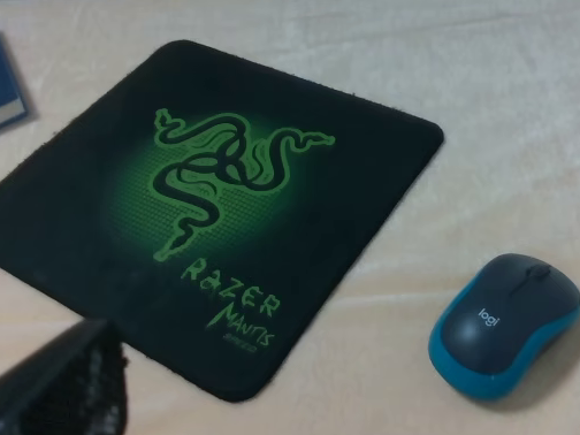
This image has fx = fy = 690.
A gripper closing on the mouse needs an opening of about 5.3 centimetres.
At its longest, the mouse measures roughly 9.0 centimetres.
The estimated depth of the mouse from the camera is 36.7 centimetres.
